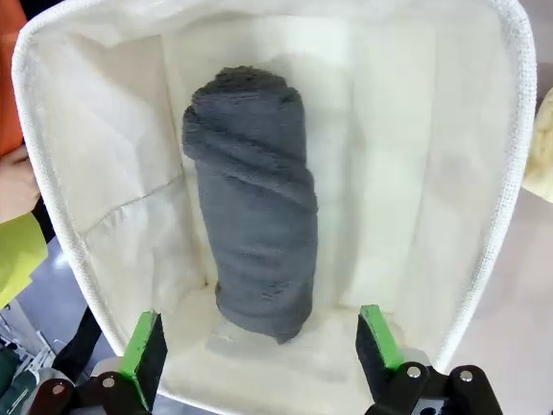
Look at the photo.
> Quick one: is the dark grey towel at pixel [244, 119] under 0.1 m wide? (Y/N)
Y.
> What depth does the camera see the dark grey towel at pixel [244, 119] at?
Around 0.183 m.
